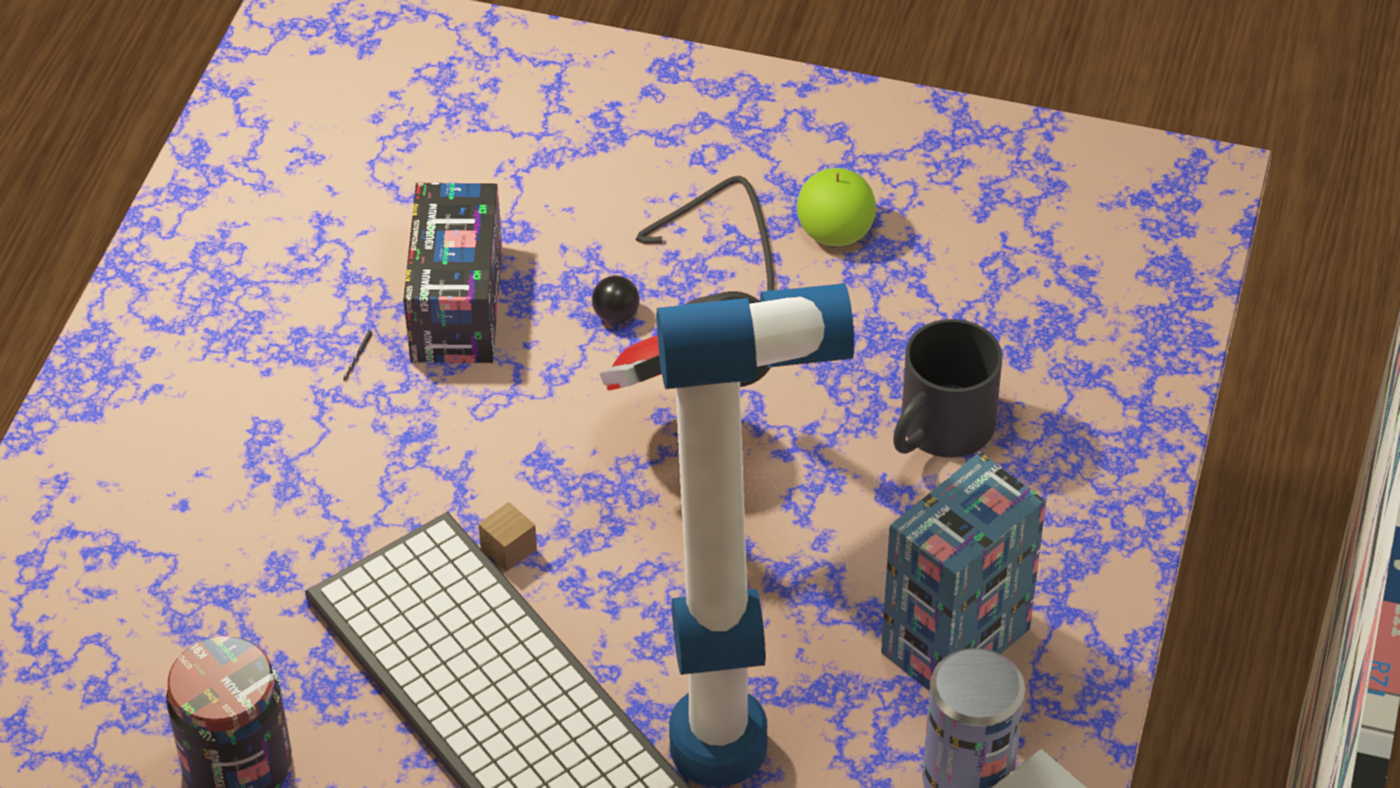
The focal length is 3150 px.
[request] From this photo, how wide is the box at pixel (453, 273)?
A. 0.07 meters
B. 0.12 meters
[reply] A
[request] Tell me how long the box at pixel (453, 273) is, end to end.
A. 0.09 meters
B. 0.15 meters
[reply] B
